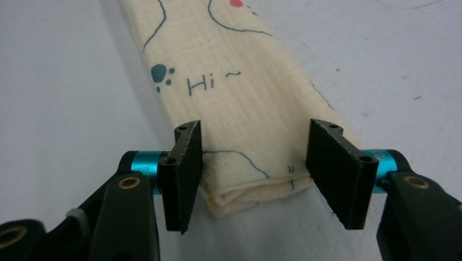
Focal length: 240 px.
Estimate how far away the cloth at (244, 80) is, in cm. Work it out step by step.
Real size ≈ 6.5 cm
Opposite edges: (168, 114), (292, 59)
Apparent size = √((292 − 168)² + (114 − 59)²) = 136 px
Distance from the camera = focal length × real size ÷ apparent size = 240 × 6.5 ÷ 136 = 11.5 cm
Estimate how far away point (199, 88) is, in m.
0.117
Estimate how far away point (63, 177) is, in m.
0.113
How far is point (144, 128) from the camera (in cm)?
12.4
